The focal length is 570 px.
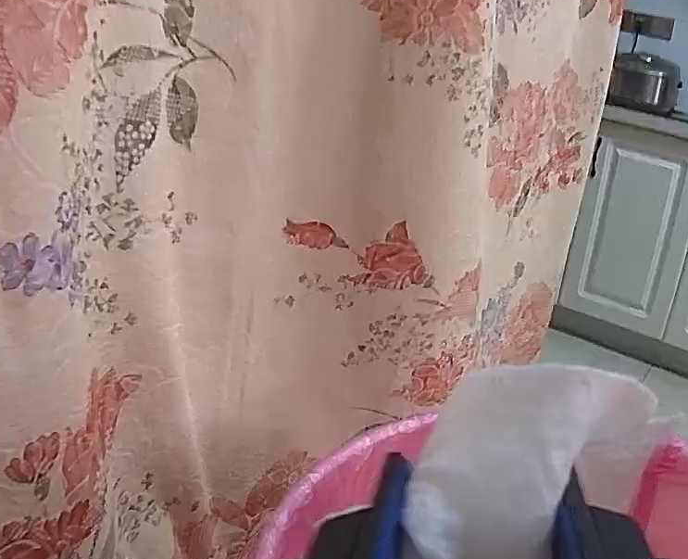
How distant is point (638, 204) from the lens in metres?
1.567

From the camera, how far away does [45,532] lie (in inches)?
7.34

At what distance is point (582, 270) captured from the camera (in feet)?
5.745

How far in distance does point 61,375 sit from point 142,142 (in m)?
0.096

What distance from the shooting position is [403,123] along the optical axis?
306 millimetres

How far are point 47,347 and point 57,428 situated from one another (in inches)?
1.25

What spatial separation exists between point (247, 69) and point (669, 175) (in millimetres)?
1594

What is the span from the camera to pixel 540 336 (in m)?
0.615

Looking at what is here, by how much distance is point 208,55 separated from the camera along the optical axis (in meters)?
0.237

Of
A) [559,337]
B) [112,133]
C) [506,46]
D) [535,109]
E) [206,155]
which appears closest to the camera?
[112,133]

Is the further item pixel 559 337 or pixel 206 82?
pixel 559 337

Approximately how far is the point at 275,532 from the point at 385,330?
0.177 metres

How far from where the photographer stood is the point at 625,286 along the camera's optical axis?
166.1 cm

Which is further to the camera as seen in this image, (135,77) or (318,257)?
(318,257)

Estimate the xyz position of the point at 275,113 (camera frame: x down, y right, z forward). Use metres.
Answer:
(-0.082, -0.036, 0.276)

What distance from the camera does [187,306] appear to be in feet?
0.886

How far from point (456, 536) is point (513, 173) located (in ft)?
1.344

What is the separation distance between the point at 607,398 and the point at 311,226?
0.755 feet

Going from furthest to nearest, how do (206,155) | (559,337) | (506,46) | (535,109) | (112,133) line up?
1. (559,337)
2. (535,109)
3. (506,46)
4. (206,155)
5. (112,133)

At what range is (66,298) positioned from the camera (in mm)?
191

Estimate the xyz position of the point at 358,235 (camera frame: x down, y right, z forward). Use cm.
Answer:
(-2.5, 0.8, 33.0)

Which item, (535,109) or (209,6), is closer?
(209,6)

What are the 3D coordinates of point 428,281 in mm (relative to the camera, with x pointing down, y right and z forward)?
(1, 51, 347)
